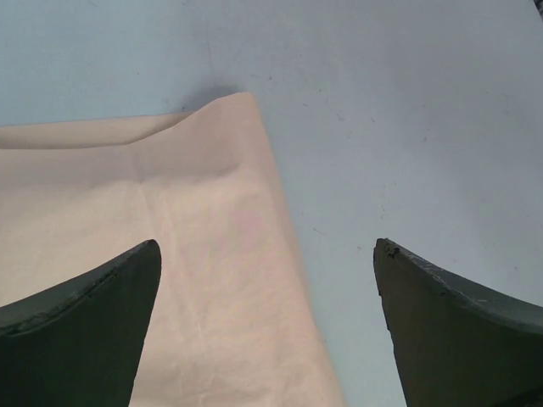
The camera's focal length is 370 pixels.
The straight-line distance between the surface at 316,66 and the surface at 175,142 is 10.1 in.
Looking at the surface at 2,337 and the surface at 316,66, the camera sits closer to the surface at 2,337.
From the surface at 441,82 to the surface at 2,337 it is 26.2 in.
Along the camera's viewing axis, the surface at 277,81 is 20.3 in out.
The z-distance from the camera to the surface at 175,142 is 16.2 in.
In camera coordinates, the surface at 441,82 has a depth of 23.5 in.
Depth-wise, the surface at 305,61 exceeds the surface at 61,77 by 3.9 in.
